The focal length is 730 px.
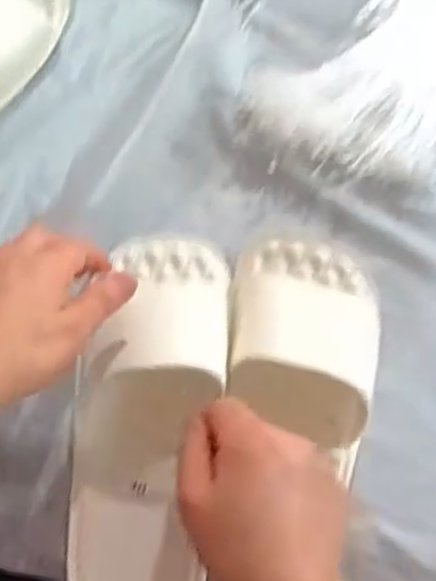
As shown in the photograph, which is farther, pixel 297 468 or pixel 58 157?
pixel 58 157

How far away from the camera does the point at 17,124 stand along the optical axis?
54.9 centimetres

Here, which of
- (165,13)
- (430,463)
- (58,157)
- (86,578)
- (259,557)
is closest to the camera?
(259,557)

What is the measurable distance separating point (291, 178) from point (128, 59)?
16.6 cm

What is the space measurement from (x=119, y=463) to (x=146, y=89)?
290 millimetres

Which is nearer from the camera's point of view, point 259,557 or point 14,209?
point 259,557

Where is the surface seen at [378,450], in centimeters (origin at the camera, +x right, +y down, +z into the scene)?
(9.7, 9.8, 49.4)

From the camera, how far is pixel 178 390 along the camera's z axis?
443 millimetres

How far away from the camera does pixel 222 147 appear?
55.6cm

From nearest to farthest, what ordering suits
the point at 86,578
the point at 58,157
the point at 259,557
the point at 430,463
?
the point at 259,557, the point at 86,578, the point at 430,463, the point at 58,157

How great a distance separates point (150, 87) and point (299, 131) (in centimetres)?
12.2

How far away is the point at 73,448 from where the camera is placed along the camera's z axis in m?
0.47

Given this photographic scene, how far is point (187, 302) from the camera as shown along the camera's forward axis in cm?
49.0

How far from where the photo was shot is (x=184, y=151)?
21.83 inches

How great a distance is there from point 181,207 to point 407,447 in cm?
22.0

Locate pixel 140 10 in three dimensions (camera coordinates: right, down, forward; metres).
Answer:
(-0.066, -0.239, 0.601)

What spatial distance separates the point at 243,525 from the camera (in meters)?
0.37

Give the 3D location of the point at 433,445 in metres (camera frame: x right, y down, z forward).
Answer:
(0.131, 0.094, 0.500)

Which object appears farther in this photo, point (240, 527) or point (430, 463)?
point (430, 463)

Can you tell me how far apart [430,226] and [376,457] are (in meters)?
0.18

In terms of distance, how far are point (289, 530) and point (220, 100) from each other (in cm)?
32.7

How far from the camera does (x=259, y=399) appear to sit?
0.47 m

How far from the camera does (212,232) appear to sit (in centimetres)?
54.4
